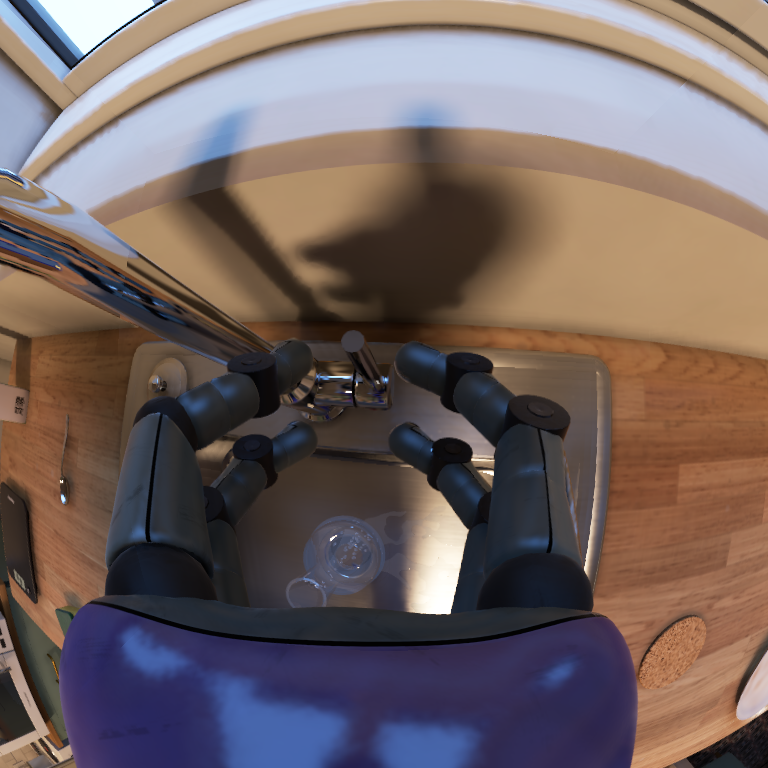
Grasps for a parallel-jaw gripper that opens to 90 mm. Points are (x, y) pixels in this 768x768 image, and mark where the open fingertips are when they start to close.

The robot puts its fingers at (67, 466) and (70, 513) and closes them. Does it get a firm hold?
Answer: Yes

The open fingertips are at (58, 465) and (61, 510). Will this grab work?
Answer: No

